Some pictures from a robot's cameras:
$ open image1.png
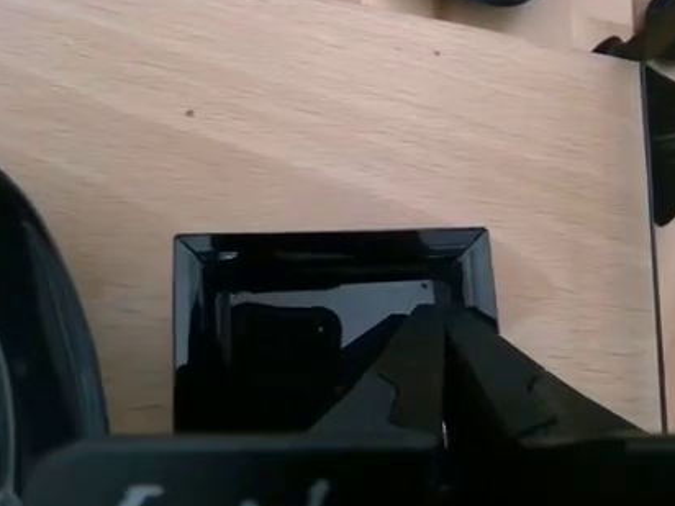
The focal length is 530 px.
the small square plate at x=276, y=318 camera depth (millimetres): 111
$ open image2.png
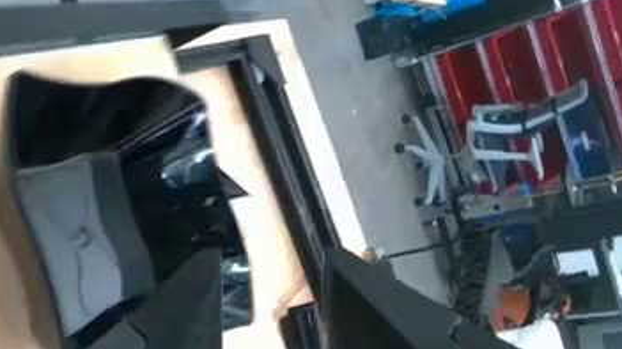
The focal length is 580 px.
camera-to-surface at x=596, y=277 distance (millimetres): 4149
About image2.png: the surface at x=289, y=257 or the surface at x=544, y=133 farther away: surface at x=544, y=133
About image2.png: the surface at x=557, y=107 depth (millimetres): 3920
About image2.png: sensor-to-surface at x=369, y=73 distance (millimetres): 3740
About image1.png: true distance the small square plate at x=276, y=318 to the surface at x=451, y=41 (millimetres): 86
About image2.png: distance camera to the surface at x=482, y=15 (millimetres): 4314
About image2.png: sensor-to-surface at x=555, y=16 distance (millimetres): 4167
